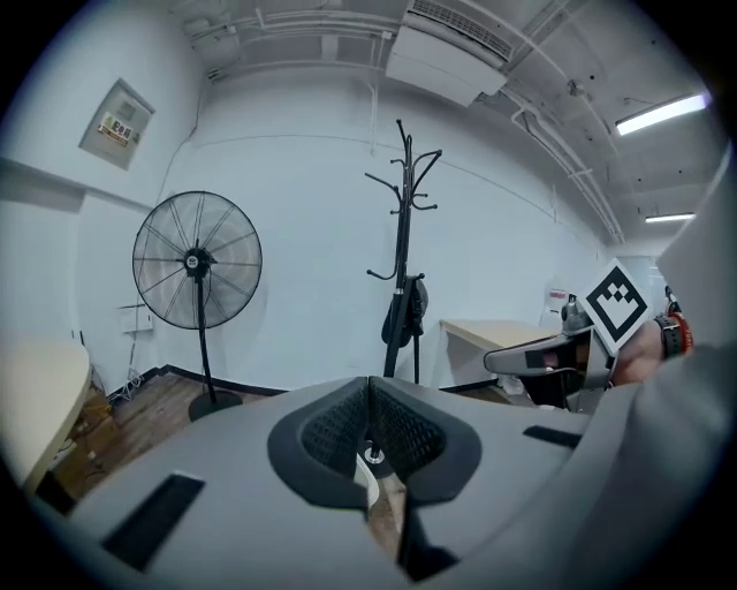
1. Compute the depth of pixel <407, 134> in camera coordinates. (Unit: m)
1.263 metres
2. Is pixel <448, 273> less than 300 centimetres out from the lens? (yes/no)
yes
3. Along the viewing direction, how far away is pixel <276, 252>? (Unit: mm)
1181 millimetres
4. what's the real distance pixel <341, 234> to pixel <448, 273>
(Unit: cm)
94.5 centimetres
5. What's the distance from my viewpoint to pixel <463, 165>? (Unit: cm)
137.8 centimetres
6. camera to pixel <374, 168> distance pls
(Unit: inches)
49.2 inches
